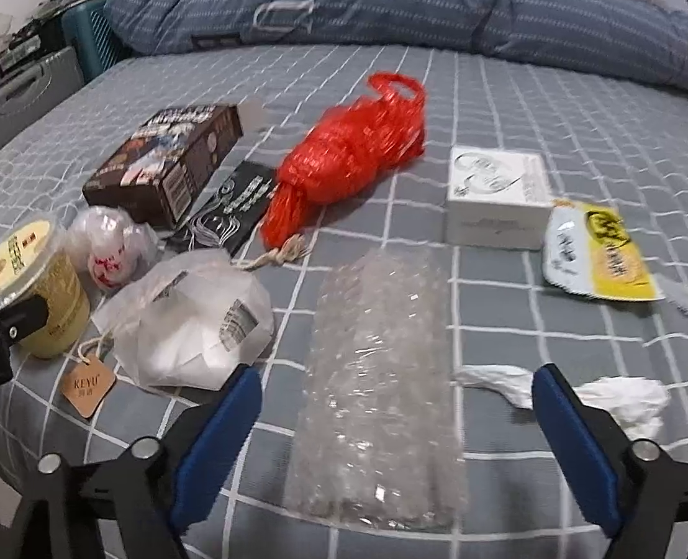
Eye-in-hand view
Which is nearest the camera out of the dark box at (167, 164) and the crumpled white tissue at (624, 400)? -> crumpled white tissue
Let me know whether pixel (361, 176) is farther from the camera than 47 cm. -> No.
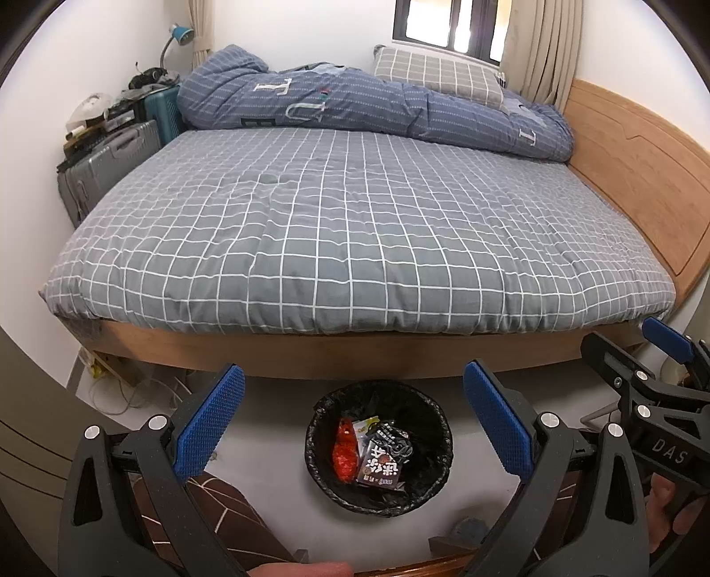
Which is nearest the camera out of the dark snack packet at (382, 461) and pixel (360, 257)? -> pixel (360, 257)
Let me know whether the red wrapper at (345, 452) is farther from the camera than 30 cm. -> Yes.
